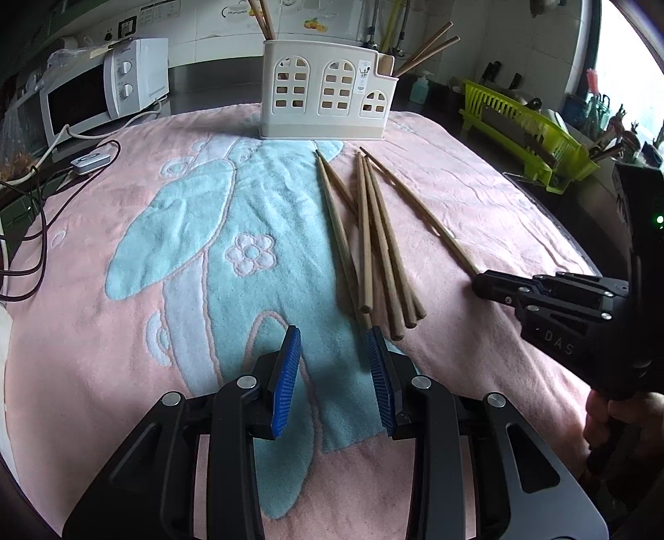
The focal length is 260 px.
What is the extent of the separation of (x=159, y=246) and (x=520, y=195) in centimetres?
49.9

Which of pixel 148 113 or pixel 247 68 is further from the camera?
pixel 247 68

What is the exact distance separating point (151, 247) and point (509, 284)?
10.52 inches

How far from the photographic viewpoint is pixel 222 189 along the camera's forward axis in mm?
220

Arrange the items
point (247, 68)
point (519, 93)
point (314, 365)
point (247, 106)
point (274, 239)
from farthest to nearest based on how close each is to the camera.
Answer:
1. point (247, 68)
2. point (519, 93)
3. point (247, 106)
4. point (274, 239)
5. point (314, 365)

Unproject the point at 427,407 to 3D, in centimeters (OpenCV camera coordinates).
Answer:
(2.6, 3.9, 6.0)

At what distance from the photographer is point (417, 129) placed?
1.520ft

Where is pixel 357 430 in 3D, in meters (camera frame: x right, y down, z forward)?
(0.011, 0.080, 0.108)

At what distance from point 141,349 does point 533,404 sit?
0.253 metres

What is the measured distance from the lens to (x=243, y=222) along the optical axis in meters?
0.194

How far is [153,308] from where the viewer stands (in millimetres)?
132

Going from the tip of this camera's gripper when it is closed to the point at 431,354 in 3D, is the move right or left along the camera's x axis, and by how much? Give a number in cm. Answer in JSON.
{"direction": "right", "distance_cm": 5.9}

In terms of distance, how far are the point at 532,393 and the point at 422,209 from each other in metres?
0.191

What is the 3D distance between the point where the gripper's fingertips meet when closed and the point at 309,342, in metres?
0.017

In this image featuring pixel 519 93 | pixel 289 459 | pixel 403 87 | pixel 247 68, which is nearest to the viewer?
pixel 289 459

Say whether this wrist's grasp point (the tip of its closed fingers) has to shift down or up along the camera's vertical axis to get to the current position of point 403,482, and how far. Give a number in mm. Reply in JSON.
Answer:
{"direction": "down", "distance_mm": 70}

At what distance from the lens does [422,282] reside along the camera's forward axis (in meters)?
0.179

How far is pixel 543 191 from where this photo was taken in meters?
0.475

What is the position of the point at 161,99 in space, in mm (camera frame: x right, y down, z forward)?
(-617, -605, 601)

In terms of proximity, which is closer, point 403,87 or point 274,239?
point 274,239

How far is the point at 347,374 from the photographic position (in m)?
0.128

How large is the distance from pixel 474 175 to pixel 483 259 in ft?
0.683

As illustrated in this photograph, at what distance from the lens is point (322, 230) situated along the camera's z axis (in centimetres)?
19.9

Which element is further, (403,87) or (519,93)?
(403,87)

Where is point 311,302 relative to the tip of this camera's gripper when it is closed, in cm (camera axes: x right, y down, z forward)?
(-1.4, -1.4, 2.4)

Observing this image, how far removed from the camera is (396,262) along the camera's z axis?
17.8cm

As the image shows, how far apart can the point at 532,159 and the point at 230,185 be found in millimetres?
709
